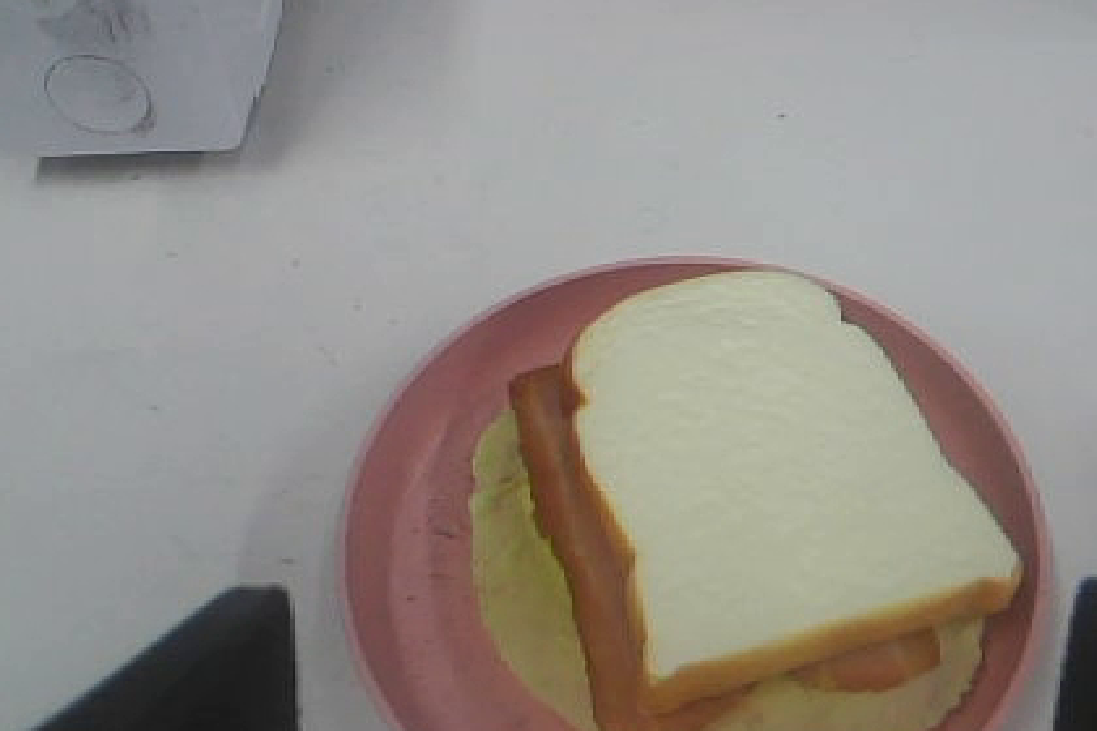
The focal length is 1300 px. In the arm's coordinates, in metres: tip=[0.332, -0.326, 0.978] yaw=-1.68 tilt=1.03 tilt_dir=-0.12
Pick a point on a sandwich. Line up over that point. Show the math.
Sandwich: pixel (761, 505)
Where the gripper would land: below the image
Offset right in the image ≈ 0.031 m
Offset up in the image ≈ 0.139 m
Image right, in the arm's axes = (cos(yaw), sin(yaw)) = (cos(-1.68), sin(-1.68)) = (-0.109, -0.994)
Image up, in the arm's axes = (-sin(yaw), cos(yaw)) = (0.994, -0.109)
Move = offset right × image right + offset up × image up = 0.031 × (-0.109, -0.994) + 0.139 × (0.994, -0.109) = (0.135, -0.046) m
Target = tip + move = (0.332, -0.326) + (0.135, -0.046) = (0.467, -0.372) m
Distance to move = √(0.135² + (-0.046)²) = 0.143 m
Lined up already (within 0.02 m)? 0.143 ≥ 0.02, so no
